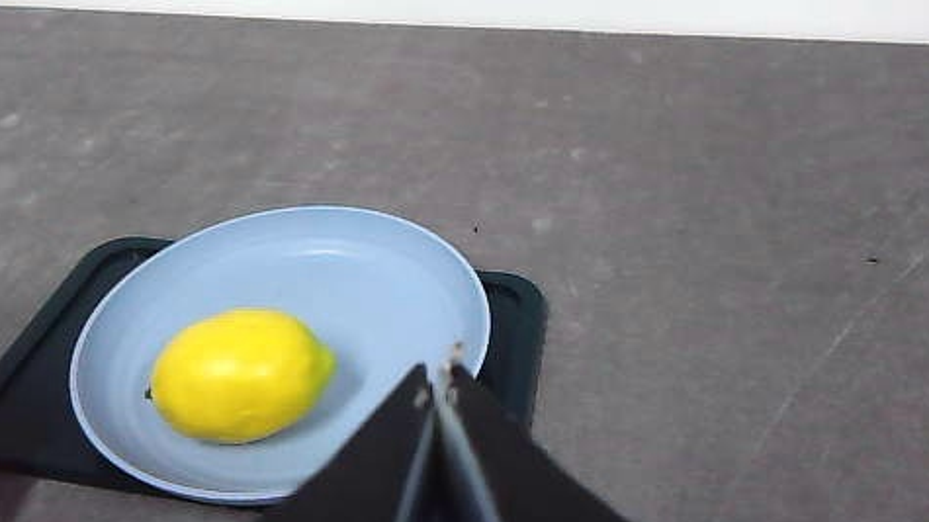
Question: How much is the width of the lemon at (x=239, y=372)?
Answer: Side to side, the width of the lemon at (x=239, y=372) is about 0.074 m.

Question: What distance separates the plate at (x=345, y=268) from the lemon at (x=239, y=372)?
Answer: A straight line from the plate at (x=345, y=268) to the lemon at (x=239, y=372) would be 0.128 m long.

Question: Say the depth of the plate at (x=345, y=268).
Answer: The plate at (x=345, y=268) sits 0.496 m from the camera.

Question: What's the range from the camera to the lemon at (x=239, y=372)?
Answer: The depth of the lemon at (x=239, y=372) is 0.377 m.

